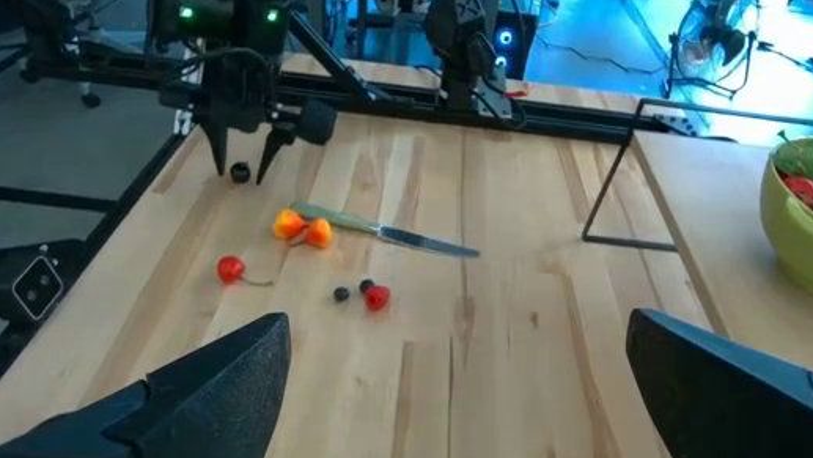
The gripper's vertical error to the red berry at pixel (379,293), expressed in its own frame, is 152 millimetres down.
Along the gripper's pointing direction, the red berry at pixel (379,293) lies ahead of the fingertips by 351 millimetres.
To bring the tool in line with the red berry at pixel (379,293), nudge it left.
